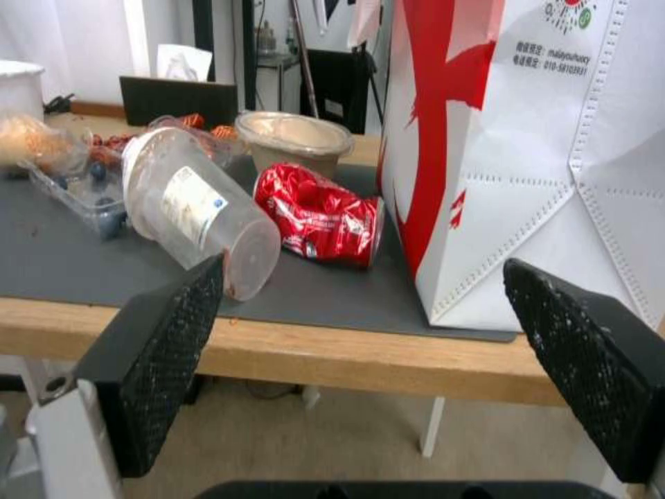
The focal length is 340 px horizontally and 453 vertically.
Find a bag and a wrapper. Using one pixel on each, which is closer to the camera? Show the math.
Bag: pixel (527, 159), depth ≈ 22.8 cm
Wrapper: pixel (319, 215), depth ≈ 33.3 cm
Depths: 22.8 < 33.3
Closer to the camera: bag
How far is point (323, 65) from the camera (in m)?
2.62
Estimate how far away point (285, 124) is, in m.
0.55
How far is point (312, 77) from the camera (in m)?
2.66
